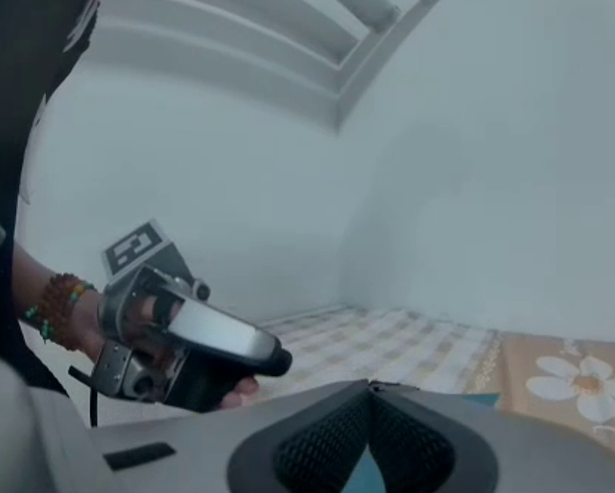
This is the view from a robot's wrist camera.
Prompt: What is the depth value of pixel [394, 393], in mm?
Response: about 81 mm

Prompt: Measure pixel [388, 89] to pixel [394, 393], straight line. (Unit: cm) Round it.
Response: about 88 cm

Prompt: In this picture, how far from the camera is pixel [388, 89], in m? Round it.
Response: about 0.66 m

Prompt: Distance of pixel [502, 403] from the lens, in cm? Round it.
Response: about 15 cm

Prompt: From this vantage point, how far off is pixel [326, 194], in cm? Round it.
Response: about 84 cm

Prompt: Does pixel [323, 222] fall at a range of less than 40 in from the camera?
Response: yes

